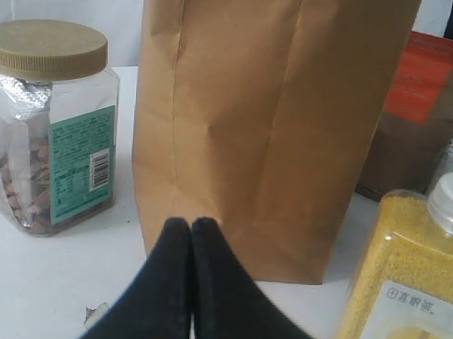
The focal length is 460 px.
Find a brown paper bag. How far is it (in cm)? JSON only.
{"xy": [276, 28], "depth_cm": 27.0}
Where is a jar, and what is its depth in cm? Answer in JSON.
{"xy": [47, 88], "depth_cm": 33.7}
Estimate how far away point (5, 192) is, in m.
0.391
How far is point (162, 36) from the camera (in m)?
0.290
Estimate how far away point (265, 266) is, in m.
0.367
